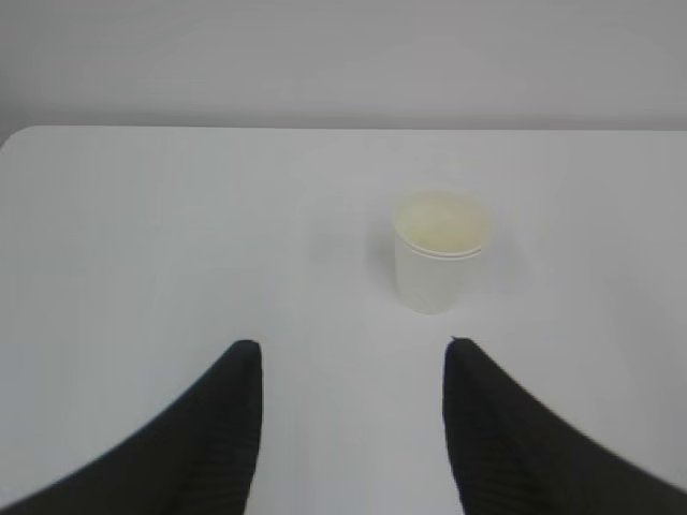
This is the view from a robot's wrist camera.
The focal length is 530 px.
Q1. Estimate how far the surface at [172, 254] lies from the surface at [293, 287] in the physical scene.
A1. 11.3 cm

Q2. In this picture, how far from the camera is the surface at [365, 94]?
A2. 59.1 cm

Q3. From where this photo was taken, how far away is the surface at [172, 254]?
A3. 46.5 cm

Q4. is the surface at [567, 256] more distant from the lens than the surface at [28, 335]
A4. Yes

